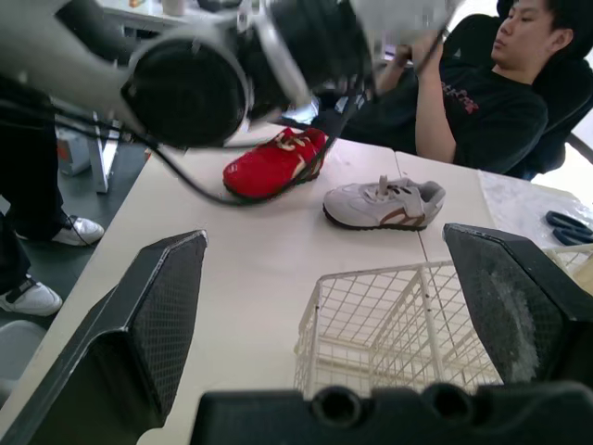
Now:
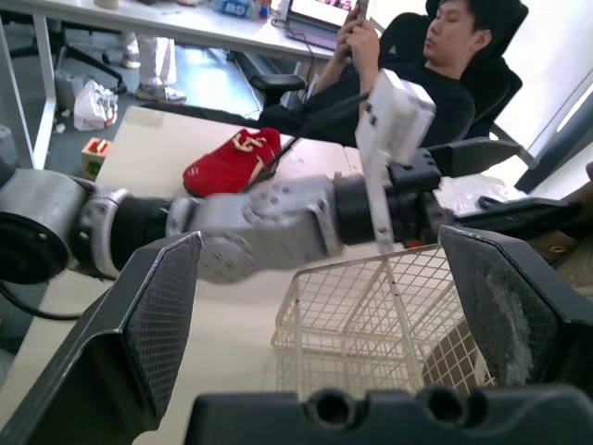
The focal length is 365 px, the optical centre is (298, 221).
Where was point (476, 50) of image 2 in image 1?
[554, 51]
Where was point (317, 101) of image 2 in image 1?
[372, 106]
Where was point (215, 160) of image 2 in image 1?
[256, 158]
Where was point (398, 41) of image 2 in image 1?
[464, 44]
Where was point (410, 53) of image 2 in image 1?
[476, 57]
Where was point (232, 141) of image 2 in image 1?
[274, 140]
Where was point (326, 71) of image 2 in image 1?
[384, 76]
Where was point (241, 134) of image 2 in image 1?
[284, 133]
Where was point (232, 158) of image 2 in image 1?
[273, 157]
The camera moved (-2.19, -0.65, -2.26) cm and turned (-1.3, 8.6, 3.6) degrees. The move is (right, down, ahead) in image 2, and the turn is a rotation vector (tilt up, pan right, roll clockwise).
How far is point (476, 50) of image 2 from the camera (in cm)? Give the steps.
Match in image 1: (554, 51)
Lens distortion: small
With the camera's turn undone = (554, 51) rotated by (1.3, -8.6, -3.6) degrees = (472, 43)
Parallax in y = 43 - 50 = -7 px, too small to triangulate
Depth by eye: about 91.6 cm
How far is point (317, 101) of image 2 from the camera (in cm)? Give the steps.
Match in image 1: (372, 106)
Lens distortion: small
With the camera's turn undone = (372, 106) rotated by (1.3, -8.6, -3.6) degrees = (309, 96)
Parallax in x = 309 - 317 = -8 px, too small to triangulate
Depth by eye: about 102.2 cm
